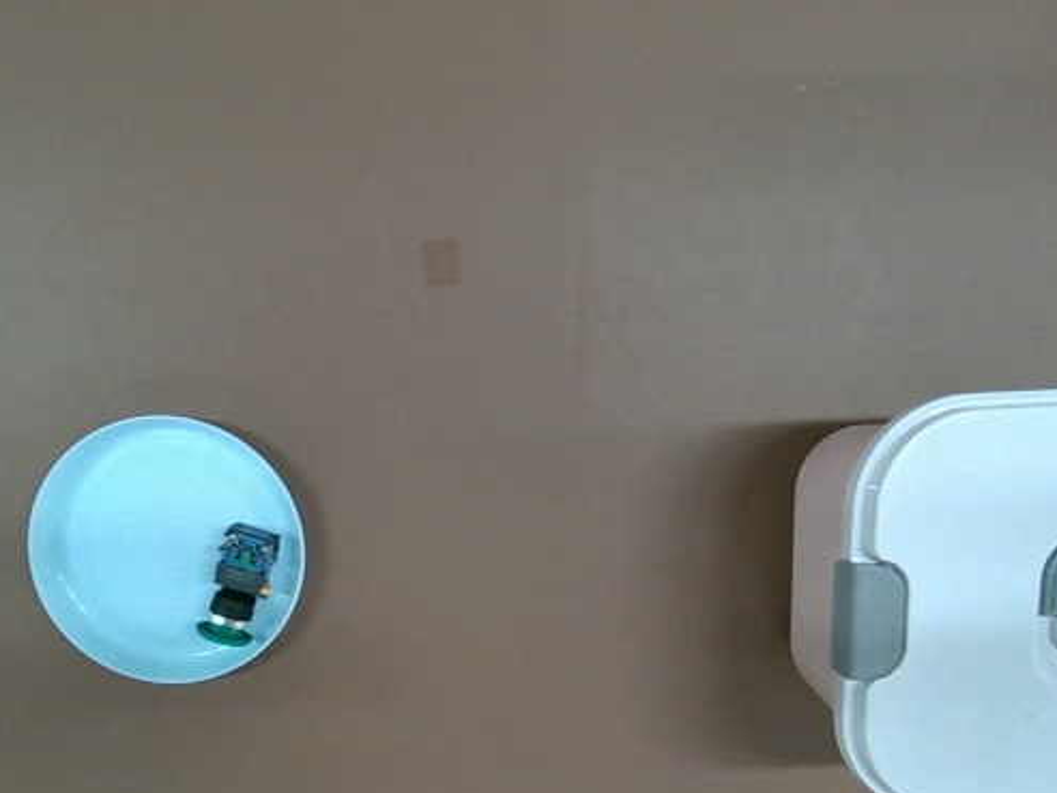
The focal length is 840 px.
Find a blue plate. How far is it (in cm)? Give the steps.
Position in the image: (134, 510)
Opposite edges: (29, 550), (303, 550)
Size in pixels = 303 − 29 = 274 px
Real size ≈ 18.5 cm
Distance from the camera = focal length × real size ÷ size in pixels = 840 × 18.5 ÷ 274 = 56.7 cm
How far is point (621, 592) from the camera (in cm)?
59.4
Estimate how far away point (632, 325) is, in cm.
56.7
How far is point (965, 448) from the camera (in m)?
0.428
